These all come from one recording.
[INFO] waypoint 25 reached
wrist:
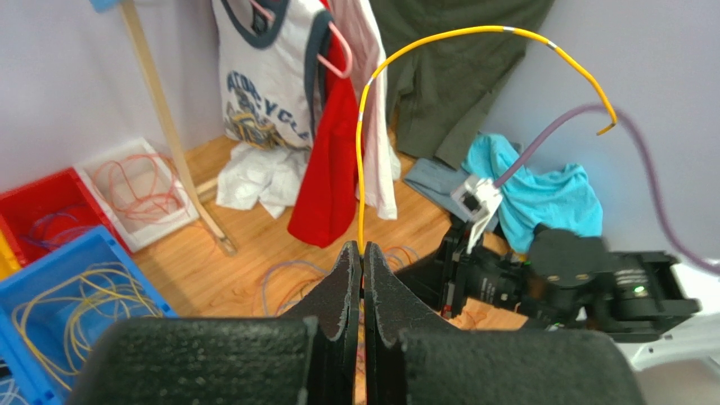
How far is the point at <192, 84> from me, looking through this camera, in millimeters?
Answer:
The point at <192, 84> has a depth from the camera of 676 mm.
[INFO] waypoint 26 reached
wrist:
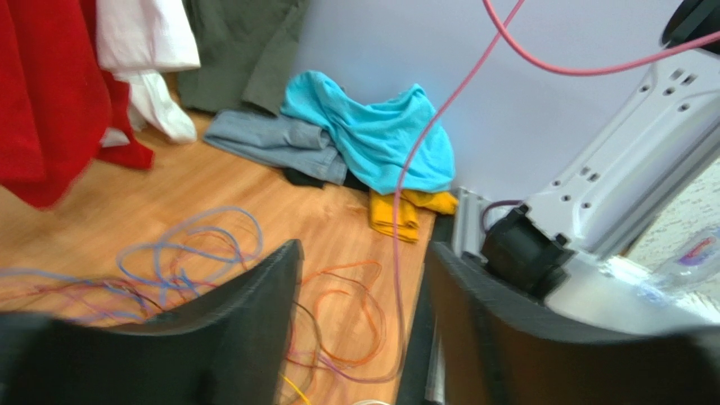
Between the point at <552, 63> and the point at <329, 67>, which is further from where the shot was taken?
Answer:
Of the point at <329, 67> and the point at <552, 63>, the more distant from the viewpoint is the point at <329, 67>.
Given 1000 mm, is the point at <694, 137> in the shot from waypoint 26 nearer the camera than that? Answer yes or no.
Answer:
Yes
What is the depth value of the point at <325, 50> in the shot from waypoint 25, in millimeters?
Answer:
The image puts the point at <325, 50> in the shot from waypoint 25 at a depth of 359 mm.
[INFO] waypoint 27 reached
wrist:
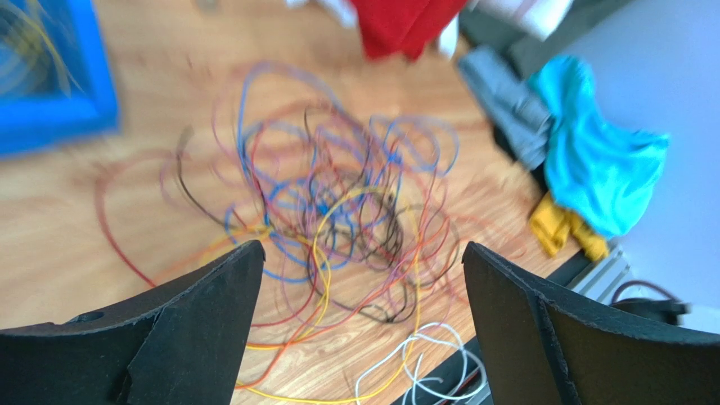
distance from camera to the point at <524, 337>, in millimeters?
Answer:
The point at <524, 337> lies at roughly 92 mm from the camera.
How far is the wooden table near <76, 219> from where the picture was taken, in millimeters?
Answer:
The wooden table near <76, 219> lies at roughly 257 mm from the camera.
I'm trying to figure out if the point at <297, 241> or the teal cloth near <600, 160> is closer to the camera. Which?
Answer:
Depth-wise, of the point at <297, 241> and the teal cloth near <600, 160>, the nearer is the point at <297, 241>.
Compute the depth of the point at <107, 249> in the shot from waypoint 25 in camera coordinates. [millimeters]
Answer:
The z-distance from the camera to the point at <107, 249> in the shot from waypoint 25 is 541 mm.
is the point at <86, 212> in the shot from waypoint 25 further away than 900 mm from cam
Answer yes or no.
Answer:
No
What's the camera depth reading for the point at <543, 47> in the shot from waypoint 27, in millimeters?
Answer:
The camera is separated from the point at <543, 47> in the shot from waypoint 27 by 595 mm.
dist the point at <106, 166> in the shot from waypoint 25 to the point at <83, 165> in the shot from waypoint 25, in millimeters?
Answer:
In the real scene, the point at <106, 166> in the shot from waypoint 25 and the point at <83, 165> in the shot from waypoint 25 are separated by 33 mm, point to point.
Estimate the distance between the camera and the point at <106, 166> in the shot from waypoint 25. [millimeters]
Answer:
The range from the camera to the point at <106, 166> in the shot from waypoint 25 is 648 mm.
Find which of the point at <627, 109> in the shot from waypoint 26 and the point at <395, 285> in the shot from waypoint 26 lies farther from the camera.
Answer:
Comparing the point at <627, 109> in the shot from waypoint 26 with the point at <395, 285> in the shot from waypoint 26, the object at greater depth is the point at <395, 285> in the shot from waypoint 26.
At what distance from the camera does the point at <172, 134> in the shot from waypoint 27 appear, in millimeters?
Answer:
The range from the camera to the point at <172, 134> in the shot from waypoint 27 is 313 mm.
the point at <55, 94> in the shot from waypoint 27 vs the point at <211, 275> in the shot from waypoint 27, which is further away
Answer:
Of the point at <55, 94> in the shot from waypoint 27 and the point at <211, 275> in the shot from waypoint 27, the one farther from the camera is the point at <55, 94> in the shot from waypoint 27.
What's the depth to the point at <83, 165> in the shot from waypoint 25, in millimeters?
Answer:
From where the picture was taken, the point at <83, 165> in the shot from waypoint 25 is about 624 mm away.
